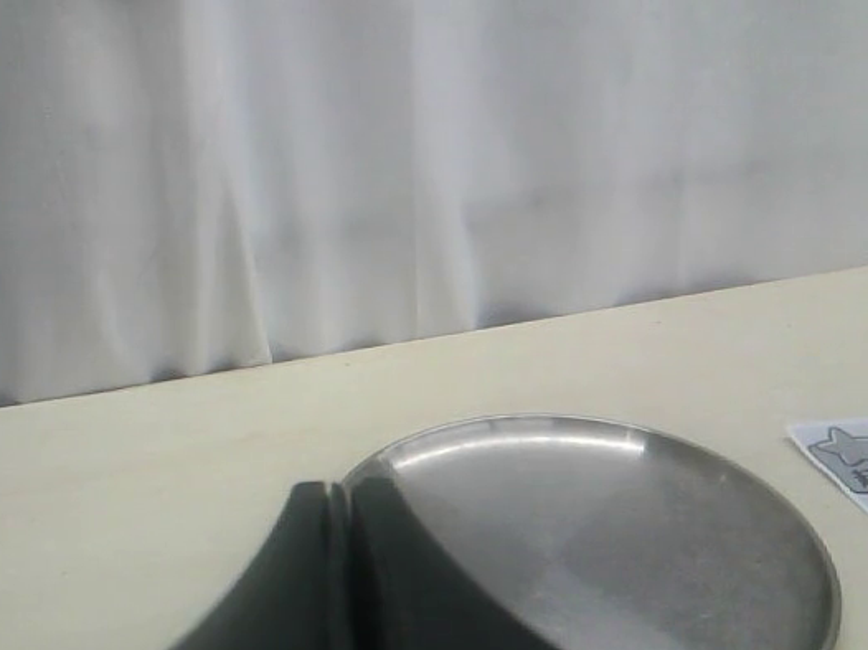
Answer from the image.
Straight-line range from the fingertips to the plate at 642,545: 34.9 centimeters.
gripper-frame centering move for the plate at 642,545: 15.5 centimeters right and 16.8 centimeters down.
